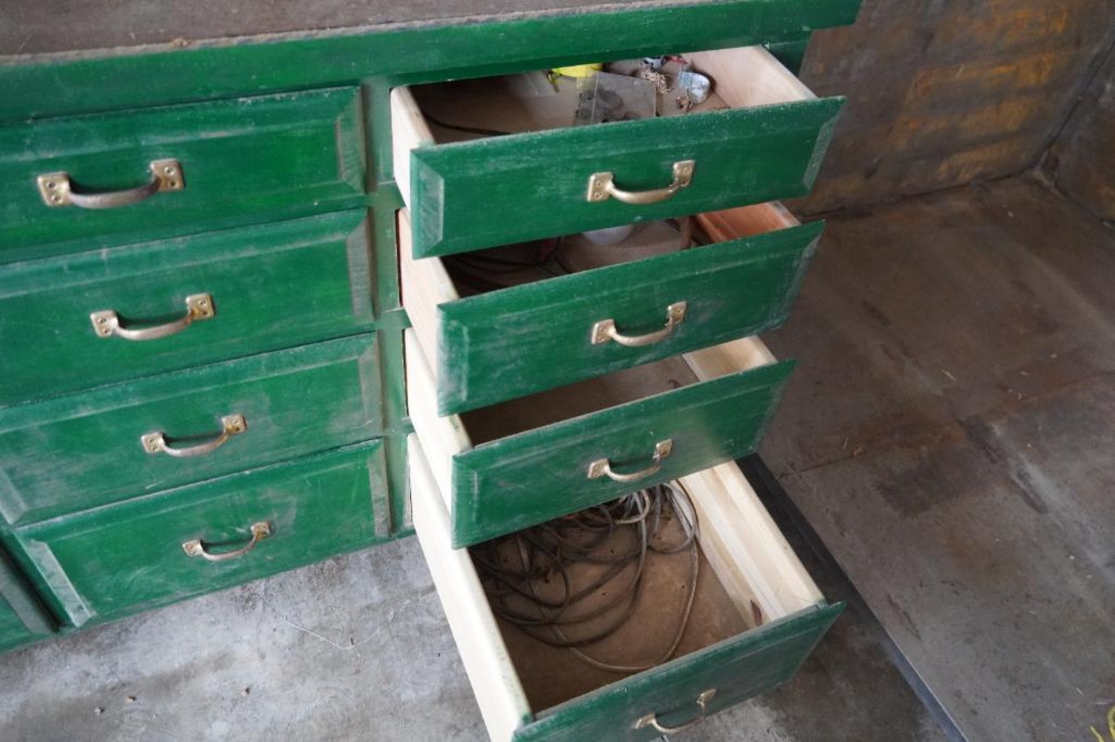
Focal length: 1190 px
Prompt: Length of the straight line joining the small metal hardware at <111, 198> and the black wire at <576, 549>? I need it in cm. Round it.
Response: 70cm

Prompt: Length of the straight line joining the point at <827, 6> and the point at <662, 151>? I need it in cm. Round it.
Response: 25cm

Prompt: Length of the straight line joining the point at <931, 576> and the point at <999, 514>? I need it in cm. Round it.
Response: 18cm

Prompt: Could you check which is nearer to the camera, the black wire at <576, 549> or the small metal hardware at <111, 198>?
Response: the small metal hardware

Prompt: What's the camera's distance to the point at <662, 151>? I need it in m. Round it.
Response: 1.03m

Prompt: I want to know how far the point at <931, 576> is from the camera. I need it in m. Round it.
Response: 1.60m

